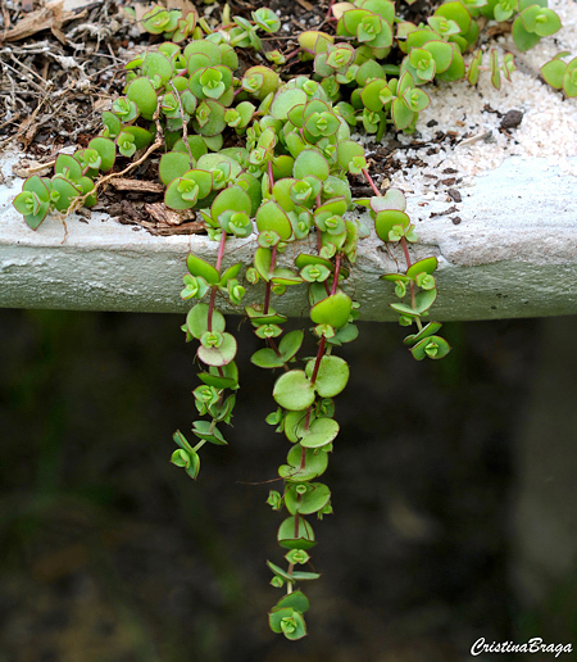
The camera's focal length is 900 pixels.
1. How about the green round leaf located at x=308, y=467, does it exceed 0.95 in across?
no
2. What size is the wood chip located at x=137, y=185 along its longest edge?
0.7 in
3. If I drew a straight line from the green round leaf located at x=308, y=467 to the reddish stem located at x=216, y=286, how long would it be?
2.4 in
